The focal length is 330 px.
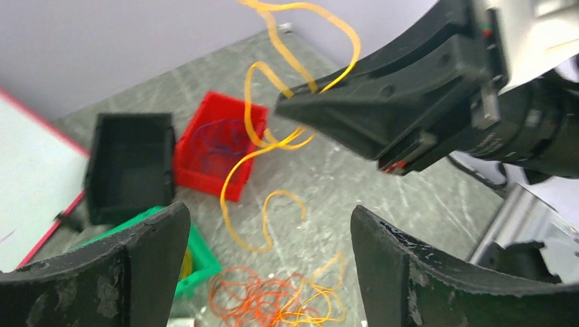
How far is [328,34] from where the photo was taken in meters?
0.86

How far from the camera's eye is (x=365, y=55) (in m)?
0.82

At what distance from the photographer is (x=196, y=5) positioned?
26.41 inches

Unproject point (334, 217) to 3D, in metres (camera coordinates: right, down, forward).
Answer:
(0.081, 0.098, 0.592)

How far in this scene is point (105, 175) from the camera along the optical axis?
0.53 m

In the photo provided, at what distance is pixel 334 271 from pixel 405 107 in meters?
0.41

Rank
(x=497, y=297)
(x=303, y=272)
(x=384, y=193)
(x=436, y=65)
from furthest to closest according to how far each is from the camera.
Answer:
(x=384, y=193) > (x=303, y=272) > (x=436, y=65) > (x=497, y=297)

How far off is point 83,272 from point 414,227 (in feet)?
2.03

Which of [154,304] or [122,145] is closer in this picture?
[154,304]

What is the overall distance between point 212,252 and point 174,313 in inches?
4.06

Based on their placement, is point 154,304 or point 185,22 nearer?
point 154,304

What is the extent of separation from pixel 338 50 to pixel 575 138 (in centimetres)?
73.3

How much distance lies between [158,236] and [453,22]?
0.17 meters

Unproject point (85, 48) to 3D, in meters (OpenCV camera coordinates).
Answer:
(-0.357, -0.201, 0.560)

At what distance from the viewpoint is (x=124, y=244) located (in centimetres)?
9.1

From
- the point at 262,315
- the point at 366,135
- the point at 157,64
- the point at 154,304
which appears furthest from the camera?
the point at 157,64

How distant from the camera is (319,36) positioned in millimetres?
889

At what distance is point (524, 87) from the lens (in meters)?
0.18

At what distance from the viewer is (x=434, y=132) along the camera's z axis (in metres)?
0.19

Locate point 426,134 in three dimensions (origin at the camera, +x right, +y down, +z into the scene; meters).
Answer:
(0.080, -0.017, 0.192)

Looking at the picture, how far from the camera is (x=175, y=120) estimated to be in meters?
0.65

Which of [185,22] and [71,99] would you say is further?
[185,22]

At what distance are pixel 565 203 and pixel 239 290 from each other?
69.1 cm
